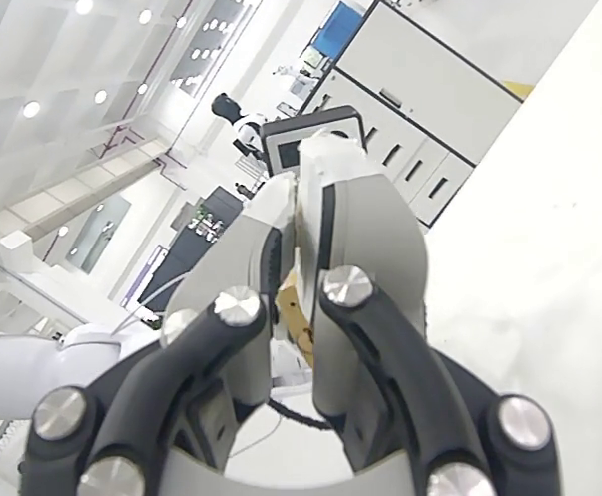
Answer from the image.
How far into the scene is the surface at (159, 34), counting from the camera (metres)?

6.21 m.

How far into the scene is the surface at (211, 388), counting from the camera (metres)?

0.08 m.

How far into the scene is the surface at (135, 47), counting from the camera (metres)?

5.99 m.

How far into the scene is the surface at (185, 97), counting from the camera (metres)?

6.48 m.

